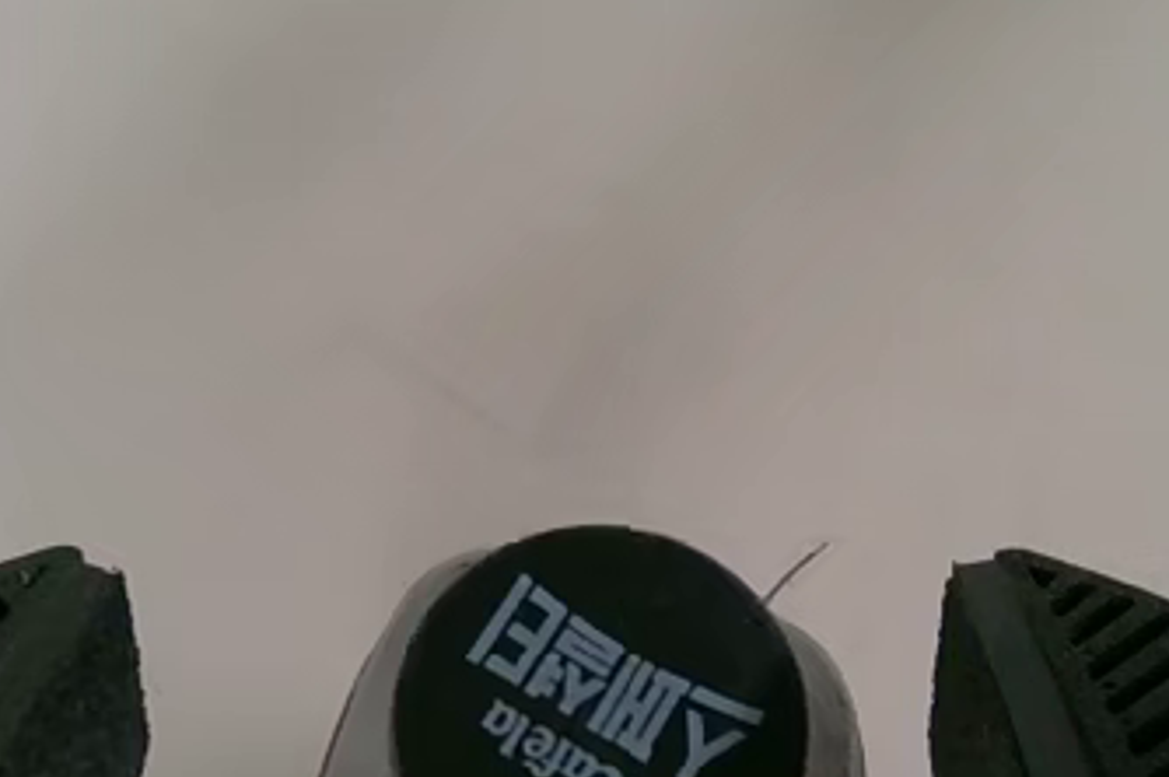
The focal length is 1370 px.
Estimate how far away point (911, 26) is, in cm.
37.6
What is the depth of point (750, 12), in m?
0.375
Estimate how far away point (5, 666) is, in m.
0.101
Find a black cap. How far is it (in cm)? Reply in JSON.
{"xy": [603, 715], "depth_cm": 12.4}
